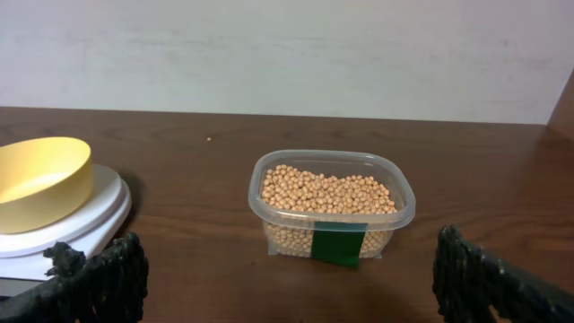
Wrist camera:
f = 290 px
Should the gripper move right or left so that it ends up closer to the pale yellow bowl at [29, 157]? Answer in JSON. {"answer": "left"}
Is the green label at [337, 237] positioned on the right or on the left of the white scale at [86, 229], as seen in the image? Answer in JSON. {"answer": "right"}
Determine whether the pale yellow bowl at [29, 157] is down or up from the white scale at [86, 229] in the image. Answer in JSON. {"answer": "up"}
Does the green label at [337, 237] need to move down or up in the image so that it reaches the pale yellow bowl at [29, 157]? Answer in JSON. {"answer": "up"}
